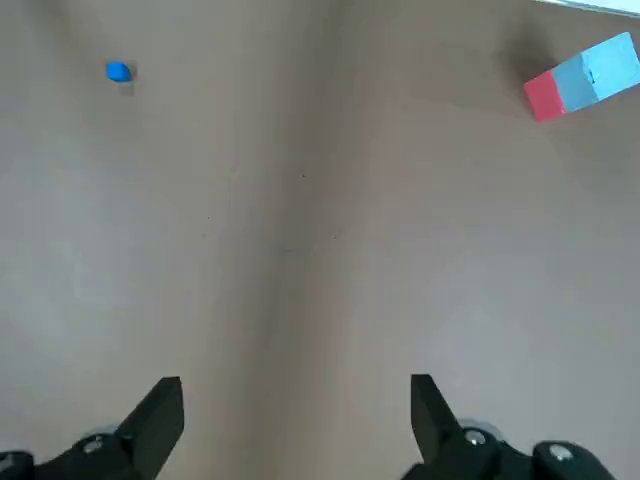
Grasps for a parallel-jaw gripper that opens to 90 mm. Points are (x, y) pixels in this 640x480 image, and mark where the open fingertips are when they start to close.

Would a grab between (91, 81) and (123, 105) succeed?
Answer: No

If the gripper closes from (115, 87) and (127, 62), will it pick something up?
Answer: Yes

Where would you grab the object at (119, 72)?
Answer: [[105, 74], [136, 74]]

